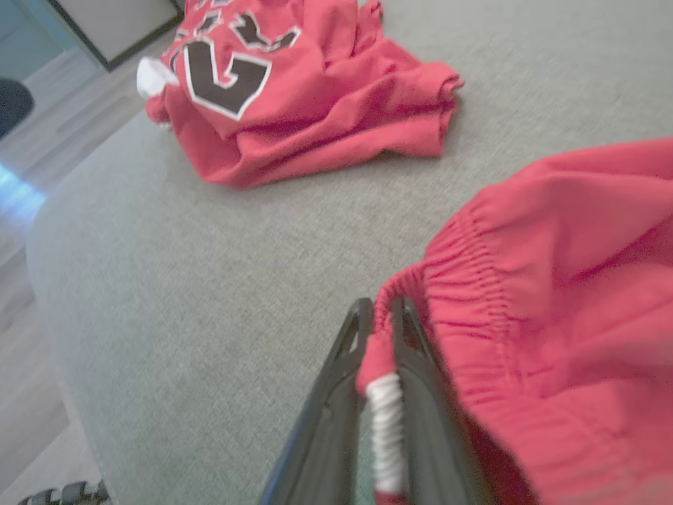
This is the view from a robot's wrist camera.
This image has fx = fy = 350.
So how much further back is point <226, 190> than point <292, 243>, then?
5.8 cm

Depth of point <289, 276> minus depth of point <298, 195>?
-3.2 cm

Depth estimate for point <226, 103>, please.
21.4 cm

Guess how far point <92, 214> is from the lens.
32.8 cm

